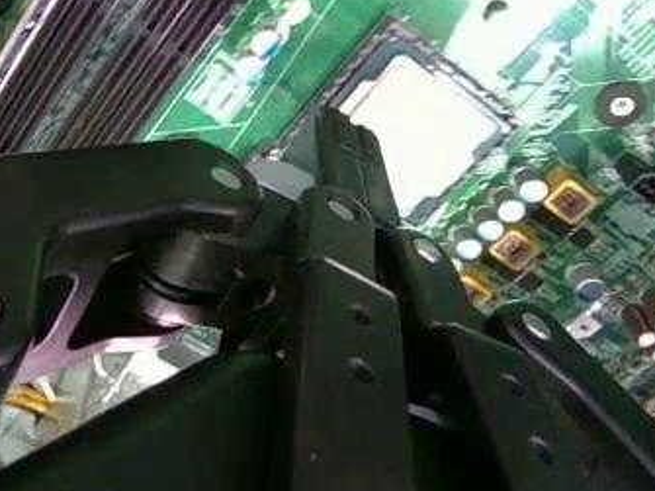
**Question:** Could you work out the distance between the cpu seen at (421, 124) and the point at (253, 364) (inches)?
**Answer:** Straight line: 4.3 in.

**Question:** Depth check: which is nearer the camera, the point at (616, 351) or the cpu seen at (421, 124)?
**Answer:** That would be the cpu seen at (421, 124).

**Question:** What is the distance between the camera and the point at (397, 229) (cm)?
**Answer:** Close to 13.2 cm.

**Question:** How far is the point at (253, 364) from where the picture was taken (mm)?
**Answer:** The camera is 88 mm from the point at (253, 364).

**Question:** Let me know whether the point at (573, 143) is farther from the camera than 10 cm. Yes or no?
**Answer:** yes

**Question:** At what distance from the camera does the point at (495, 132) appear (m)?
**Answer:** It's 0.186 m away.

